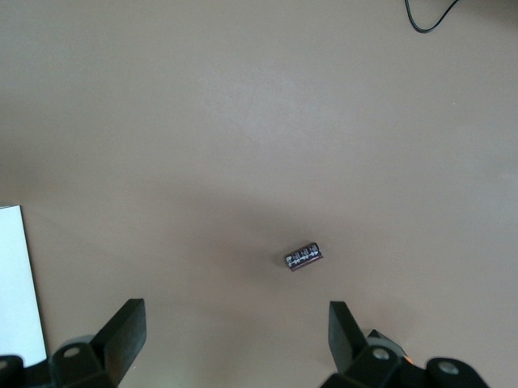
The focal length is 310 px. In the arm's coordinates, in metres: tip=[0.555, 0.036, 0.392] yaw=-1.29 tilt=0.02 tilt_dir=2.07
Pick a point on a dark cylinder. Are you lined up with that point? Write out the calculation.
Dark cylinder: pixel (303, 259)
Where the gripper would land: (256, 202)
Offset right in the image ~ 0.083 m
Offset up in the image ~ -0.100 m
Image right, in the arm's axes = (cos(yaw), sin(yaw)) = (cos(-1.29), sin(-1.29)) = (0.277, -0.961)
Image up, in the arm's axes = (-sin(yaw), cos(yaw)) = (0.961, 0.277)
Move = offset right * image right + offset up * image up = 0.083 * (0.277, -0.961) + (-0.100) * (0.961, 0.277) = (-0.073, -0.107) m
Goal = tip + move = (0.555, 0.036) + (-0.073, -0.107) = (0.482, -0.071) m
Distance to move = sqrt((-0.073)**2 + (-0.107)**2) = 0.130 m
Lined up (within 0.02 m)? 0.130 >= 0.02, so no
